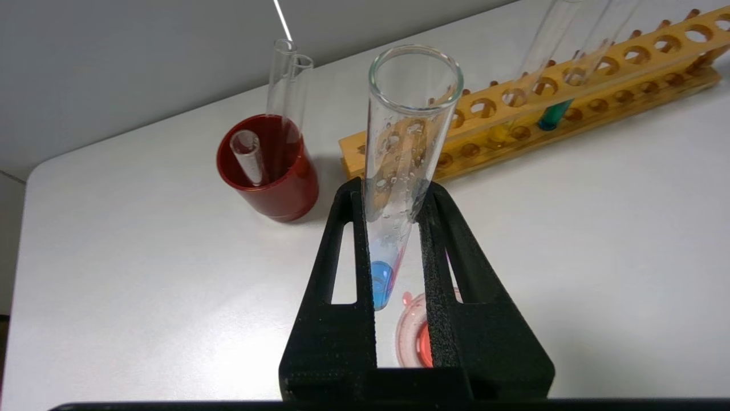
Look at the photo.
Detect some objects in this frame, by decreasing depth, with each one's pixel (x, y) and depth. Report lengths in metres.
- red cup: [288, 198]; 0.347 m
- wooden test tube rack: [639, 73]; 0.322 m

